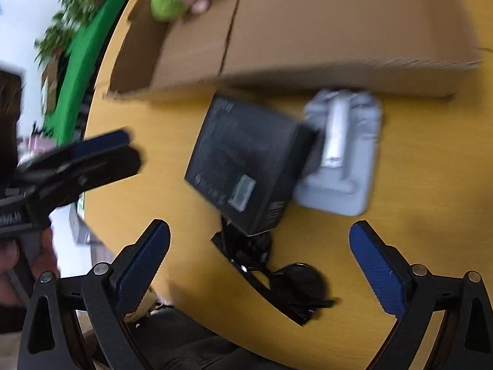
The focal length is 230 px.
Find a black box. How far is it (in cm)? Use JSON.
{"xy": [251, 152], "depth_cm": 17.3}
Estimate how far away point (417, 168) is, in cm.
15.6
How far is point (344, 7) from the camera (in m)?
0.20
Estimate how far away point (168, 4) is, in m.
0.27
